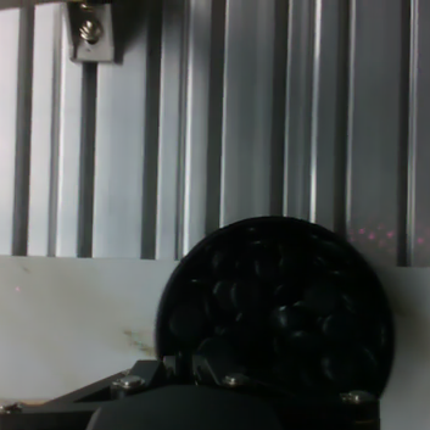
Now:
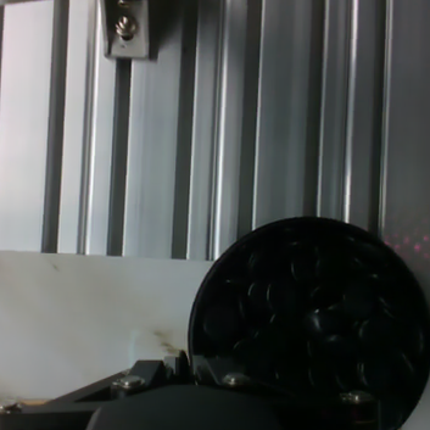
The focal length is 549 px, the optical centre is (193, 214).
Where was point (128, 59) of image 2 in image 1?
[94, 62]
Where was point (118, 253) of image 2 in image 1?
[88, 255]
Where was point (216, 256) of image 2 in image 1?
[183, 256]
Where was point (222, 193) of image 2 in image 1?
[190, 193]
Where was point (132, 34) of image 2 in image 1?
[97, 38]
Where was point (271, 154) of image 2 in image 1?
[237, 153]
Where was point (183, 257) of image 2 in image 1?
[152, 258]
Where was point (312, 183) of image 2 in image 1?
[278, 182]
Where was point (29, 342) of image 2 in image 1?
[2, 344]
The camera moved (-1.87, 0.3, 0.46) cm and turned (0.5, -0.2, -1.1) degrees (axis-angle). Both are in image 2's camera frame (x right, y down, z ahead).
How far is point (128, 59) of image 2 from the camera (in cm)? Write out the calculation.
In image 1: (94, 62)
Lens distortion: small
With the camera's turn undone = (94, 62) rotated by (-0.5, 0.2, 1.1) degrees = (99, 65)
Disparity in x = 99 − 128 = -29 px
Pixels from centre = 99 − 193 = -94 px
Depth = (focal length × move right − pixels from centre × move ahead) / disparity = (549 × (-1.87) − (-94) × 0.46) / (-29) = (-1026.63 − (-43.24)) / (-29) = -983.39 / (-29) = 33.9 cm
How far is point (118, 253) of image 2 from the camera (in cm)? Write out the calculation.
In image 1: (88, 255)
Lens distortion: small
With the camera's turn undone = (88, 255) rotated by (-0.5, 0.2, 1.1) degrees = (89, 258)
Disparity in x = 89 − 118 = -29 px
Pixels from centre = 89 − 193 = -104 px
Depth = (focal length × move right − pixels from centre × move ahead) / disparity = (549 × (-1.87) − (-104) × 0.46) / (-29) = (-1026.63 − (-47.84)) / (-29) = -978.79 / (-29) = 33.8 cm
